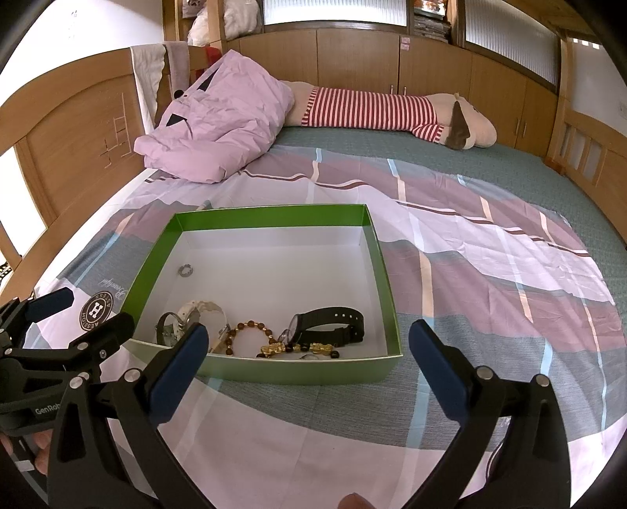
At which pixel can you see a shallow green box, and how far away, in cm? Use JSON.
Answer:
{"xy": [382, 282], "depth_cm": 22.9}

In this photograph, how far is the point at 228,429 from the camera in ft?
0.585

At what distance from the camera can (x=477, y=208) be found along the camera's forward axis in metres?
0.421

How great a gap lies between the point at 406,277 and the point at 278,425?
0.792ft

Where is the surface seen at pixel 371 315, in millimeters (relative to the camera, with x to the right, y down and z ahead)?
(72, 71, 269)

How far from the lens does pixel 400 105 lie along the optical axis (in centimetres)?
77.9

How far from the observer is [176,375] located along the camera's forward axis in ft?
0.236

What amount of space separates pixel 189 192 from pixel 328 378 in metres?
0.508

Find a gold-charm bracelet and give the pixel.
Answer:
(298, 349)

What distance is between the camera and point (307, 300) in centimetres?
29.2

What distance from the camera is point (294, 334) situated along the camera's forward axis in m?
0.229

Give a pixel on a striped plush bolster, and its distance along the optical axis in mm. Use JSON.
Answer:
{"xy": [372, 108], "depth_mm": 801}

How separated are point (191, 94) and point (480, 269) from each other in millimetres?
867

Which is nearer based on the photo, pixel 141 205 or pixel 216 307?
pixel 216 307

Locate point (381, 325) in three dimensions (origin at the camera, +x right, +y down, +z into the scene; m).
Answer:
(0.071, 0.071, 0.229)

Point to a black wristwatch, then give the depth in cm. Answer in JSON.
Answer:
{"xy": [333, 323], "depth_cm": 23.3}

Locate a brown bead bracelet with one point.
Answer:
[251, 333]

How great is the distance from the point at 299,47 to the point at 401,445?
132.8 centimetres

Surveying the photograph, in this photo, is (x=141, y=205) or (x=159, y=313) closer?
(x=159, y=313)

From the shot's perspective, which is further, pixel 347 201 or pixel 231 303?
pixel 347 201

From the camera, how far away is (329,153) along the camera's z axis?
60.2 centimetres

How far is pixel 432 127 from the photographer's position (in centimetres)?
75.0
